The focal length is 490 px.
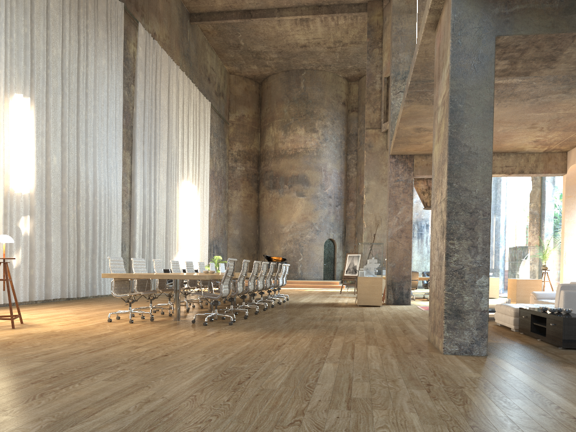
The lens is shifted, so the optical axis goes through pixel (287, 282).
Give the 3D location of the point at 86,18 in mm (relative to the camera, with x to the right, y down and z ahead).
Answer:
(-5219, -6848, 12795)

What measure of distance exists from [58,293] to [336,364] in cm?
937

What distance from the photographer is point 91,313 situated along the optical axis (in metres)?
9.07

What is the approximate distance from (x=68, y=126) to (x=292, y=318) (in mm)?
7776

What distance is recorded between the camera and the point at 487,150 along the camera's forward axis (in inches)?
199

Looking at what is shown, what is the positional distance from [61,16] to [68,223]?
4.86 m

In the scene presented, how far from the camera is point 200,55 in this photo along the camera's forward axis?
2224 centimetres

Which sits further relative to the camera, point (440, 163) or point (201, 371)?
point (440, 163)

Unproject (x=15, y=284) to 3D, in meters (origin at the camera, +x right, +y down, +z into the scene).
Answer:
(-5.71, 0.03, 10.36)

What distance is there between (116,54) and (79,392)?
13693 mm

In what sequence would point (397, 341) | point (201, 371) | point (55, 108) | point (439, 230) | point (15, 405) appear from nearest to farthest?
1. point (15, 405)
2. point (201, 371)
3. point (439, 230)
4. point (397, 341)
5. point (55, 108)

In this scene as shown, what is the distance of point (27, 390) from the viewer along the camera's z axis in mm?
3398

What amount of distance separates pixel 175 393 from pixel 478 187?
365 centimetres

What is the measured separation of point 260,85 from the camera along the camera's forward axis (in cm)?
2850

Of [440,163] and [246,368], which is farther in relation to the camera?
[440,163]

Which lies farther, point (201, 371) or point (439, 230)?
point (439, 230)

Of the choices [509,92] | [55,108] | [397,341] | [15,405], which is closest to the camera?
[15,405]

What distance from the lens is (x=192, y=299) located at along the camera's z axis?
37.1 feet

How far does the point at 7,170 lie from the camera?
9.97 metres

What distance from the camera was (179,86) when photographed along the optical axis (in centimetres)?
1924

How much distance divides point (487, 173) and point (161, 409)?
3.96 metres

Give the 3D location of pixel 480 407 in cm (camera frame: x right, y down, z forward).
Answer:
(122, 79, 314)

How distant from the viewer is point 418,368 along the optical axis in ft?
14.3
